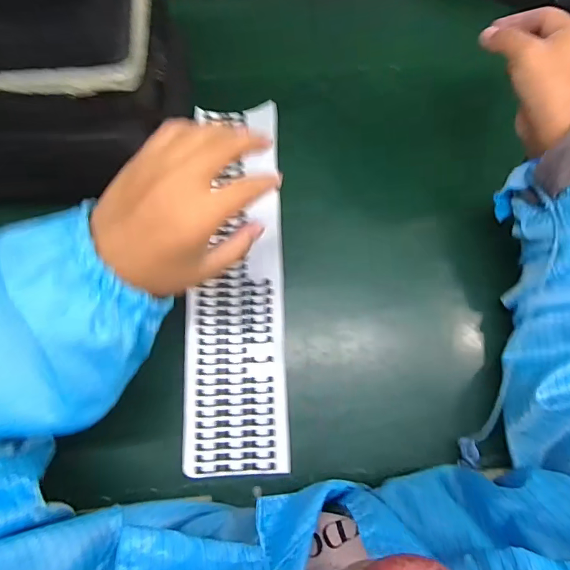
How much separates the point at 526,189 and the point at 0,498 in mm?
385

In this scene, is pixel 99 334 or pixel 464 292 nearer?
pixel 99 334

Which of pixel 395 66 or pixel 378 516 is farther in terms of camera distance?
pixel 395 66

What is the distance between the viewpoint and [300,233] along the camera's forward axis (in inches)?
14.03

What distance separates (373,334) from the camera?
13.47 inches

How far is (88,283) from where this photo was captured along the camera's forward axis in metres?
0.209

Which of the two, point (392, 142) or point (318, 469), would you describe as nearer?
point (318, 469)

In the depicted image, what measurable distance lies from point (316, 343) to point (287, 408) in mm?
57

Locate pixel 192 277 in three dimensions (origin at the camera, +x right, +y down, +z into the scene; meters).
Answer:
(-0.052, -0.004, 0.229)

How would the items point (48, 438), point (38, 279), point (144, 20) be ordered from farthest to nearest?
1. point (48, 438)
2. point (144, 20)
3. point (38, 279)

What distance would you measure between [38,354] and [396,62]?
42.2 centimetres

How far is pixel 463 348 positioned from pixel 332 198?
0.172 m

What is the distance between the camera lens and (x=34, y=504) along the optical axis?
212mm

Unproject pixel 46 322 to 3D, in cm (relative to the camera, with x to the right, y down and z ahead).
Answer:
(-12.0, 1.9, 20.4)

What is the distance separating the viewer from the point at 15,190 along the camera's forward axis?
349 millimetres

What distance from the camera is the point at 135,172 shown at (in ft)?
0.722

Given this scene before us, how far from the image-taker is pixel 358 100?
415 mm

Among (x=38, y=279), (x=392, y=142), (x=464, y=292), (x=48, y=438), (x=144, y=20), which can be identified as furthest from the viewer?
(x=392, y=142)

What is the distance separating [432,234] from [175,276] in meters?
0.233

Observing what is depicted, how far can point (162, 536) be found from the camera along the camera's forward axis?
206 millimetres

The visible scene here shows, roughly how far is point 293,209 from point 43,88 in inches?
7.95

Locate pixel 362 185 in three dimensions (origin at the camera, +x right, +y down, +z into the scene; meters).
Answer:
(0.073, -0.094, 0.383)

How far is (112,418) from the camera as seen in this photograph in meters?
0.354
